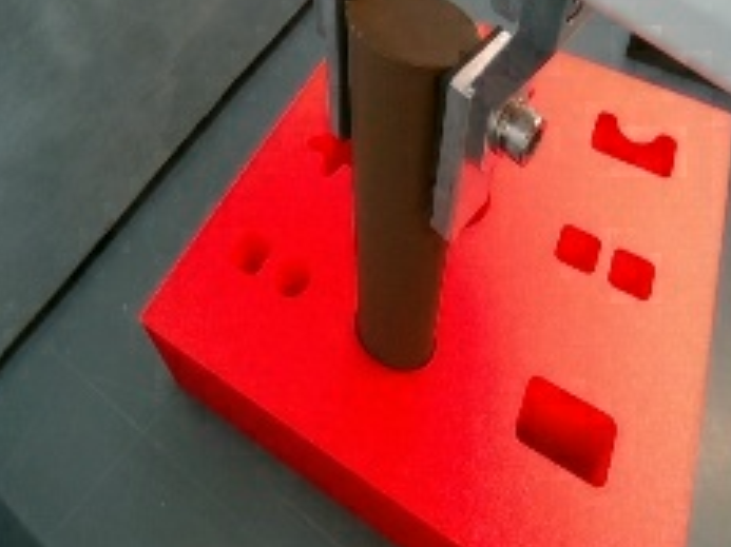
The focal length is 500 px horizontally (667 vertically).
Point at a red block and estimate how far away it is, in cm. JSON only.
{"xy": [542, 463], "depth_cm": 18.7}
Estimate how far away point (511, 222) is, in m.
0.241
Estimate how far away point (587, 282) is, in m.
0.223
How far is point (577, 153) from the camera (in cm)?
26.1
